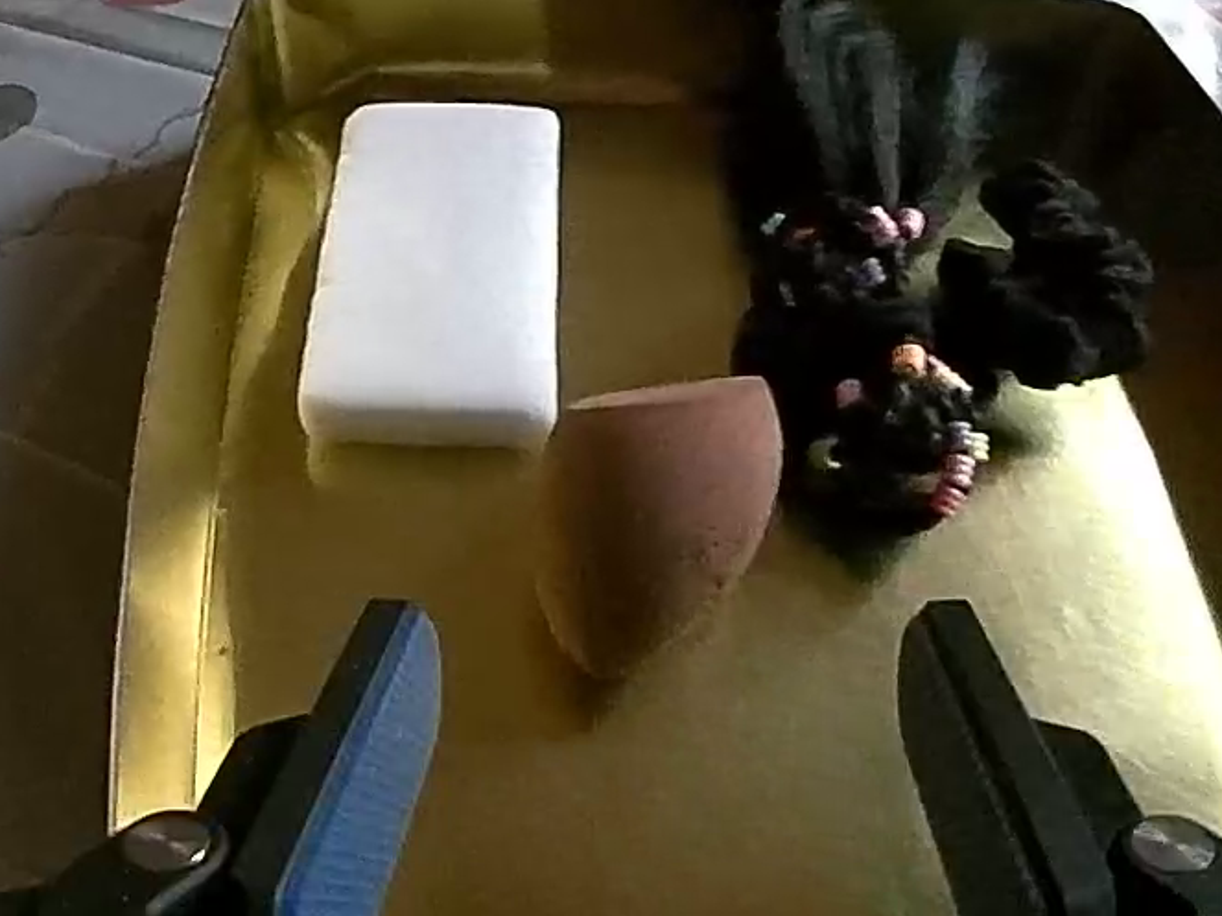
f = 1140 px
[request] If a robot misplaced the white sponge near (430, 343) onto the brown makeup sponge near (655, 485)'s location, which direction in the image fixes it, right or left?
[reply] left
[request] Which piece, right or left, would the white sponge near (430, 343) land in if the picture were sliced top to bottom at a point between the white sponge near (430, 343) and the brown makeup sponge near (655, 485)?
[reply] left
